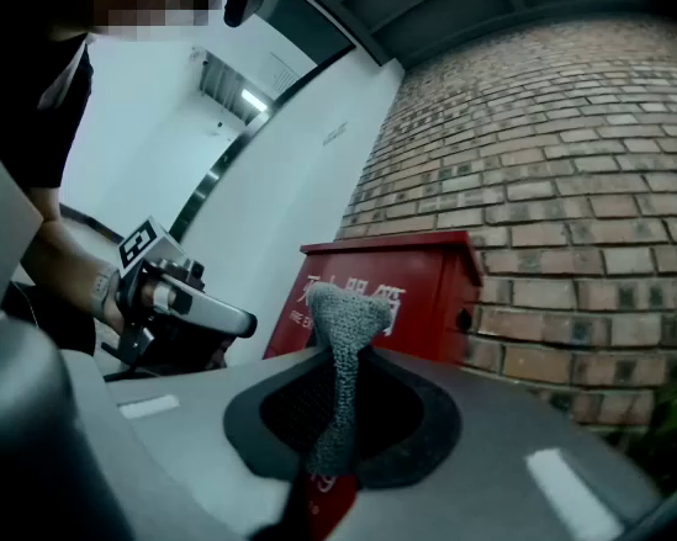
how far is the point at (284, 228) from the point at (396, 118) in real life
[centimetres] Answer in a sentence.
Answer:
The segment joining the point at (396, 118) and the point at (284, 228) has a length of 90.9 cm.
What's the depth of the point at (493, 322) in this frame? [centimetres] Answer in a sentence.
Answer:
Seen from the camera, the point at (493, 322) lies at a depth of 28.4 cm.
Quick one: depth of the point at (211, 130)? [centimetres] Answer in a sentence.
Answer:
From the lens, the point at (211, 130) is about 219.3 cm away.
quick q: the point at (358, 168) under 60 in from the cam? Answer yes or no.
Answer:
yes
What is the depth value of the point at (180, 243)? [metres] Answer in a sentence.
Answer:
The point at (180, 243) lies at roughly 0.571 m from the camera.
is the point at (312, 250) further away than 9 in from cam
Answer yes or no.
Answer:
yes
